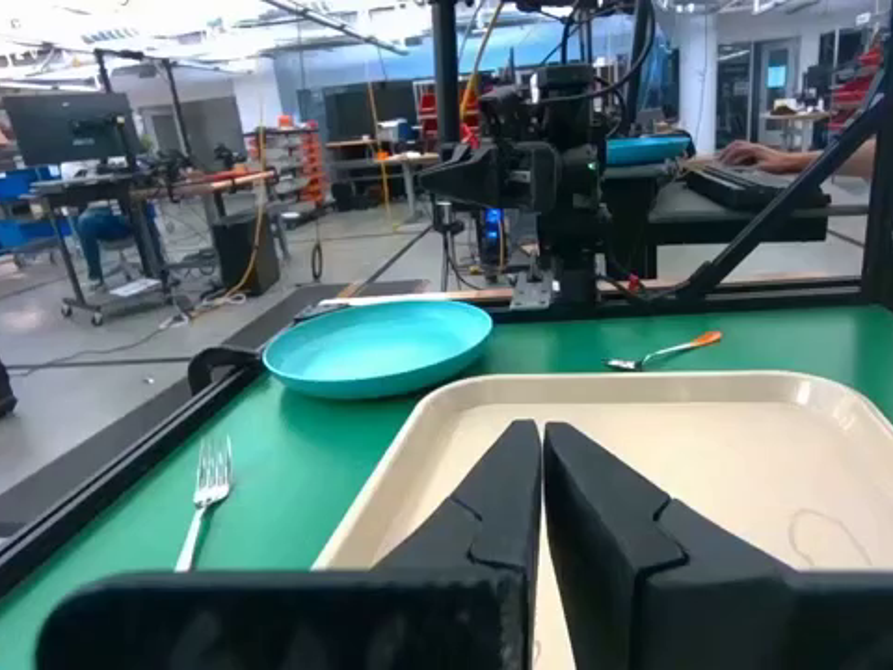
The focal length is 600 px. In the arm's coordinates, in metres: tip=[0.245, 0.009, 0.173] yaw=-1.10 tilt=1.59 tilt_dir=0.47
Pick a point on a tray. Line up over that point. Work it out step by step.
Tray: pixel (769, 447)
Where the gripper would land: below the image
Gap right in the image ≈ 0.196 m
Gap up in the image ≈ 0.329 m
Image right, in the arm's axes = (cos(yaw), sin(yaw)) = (cos(-1.10), sin(-1.10)) = (0.454, -0.891)
Image up, in the arm's axes = (-sin(yaw), cos(yaw)) = (0.891, 0.454)
Move = gap right × image right + gap up × image up = 0.196 × (0.454, -0.891) + 0.329 × (0.891, 0.454) = (0.382, -0.025) m
Target = tip + move = (0.245, 0.009) + (0.382, -0.025) = (0.627, -0.016) m
Distance to move = √(0.382² + (-0.025)²) = 0.383 m
Lined up before the move (within 0.02 m)? 0.383 ≥ 0.02, so no
